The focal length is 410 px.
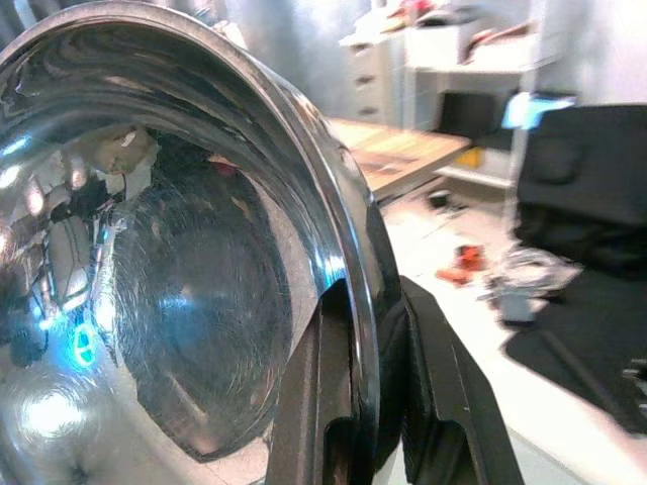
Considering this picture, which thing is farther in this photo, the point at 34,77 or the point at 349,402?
the point at 34,77

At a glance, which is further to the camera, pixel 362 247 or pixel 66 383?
pixel 66 383

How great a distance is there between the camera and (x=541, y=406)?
846 millimetres

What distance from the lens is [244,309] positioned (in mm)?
127

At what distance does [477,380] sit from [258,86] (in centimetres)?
6.3

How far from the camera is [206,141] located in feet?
0.393

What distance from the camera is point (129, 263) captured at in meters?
0.151

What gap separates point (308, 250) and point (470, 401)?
2.19 inches

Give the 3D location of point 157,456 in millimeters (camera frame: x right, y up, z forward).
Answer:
(-60, -79, 145)

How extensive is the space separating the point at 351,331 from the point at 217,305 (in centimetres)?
7.1

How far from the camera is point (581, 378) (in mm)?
870

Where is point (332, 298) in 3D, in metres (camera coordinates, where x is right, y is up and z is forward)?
(0.002, -0.012, 0.081)

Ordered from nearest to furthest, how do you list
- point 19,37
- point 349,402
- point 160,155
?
1. point 349,402
2. point 19,37
3. point 160,155

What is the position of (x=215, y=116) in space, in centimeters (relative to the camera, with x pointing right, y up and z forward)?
(-2.9, 3.2, 11.0)

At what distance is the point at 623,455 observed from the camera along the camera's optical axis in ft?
2.520

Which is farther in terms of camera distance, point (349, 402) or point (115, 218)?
point (115, 218)

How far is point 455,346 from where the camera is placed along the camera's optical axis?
7.5 centimetres

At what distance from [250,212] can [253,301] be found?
0.027 meters

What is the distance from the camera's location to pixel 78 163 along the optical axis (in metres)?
0.147

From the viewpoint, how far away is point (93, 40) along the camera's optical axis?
0.098 meters

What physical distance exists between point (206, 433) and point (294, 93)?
11.7 centimetres

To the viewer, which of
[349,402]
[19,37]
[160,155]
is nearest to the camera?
[349,402]

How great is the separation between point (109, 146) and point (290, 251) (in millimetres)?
79
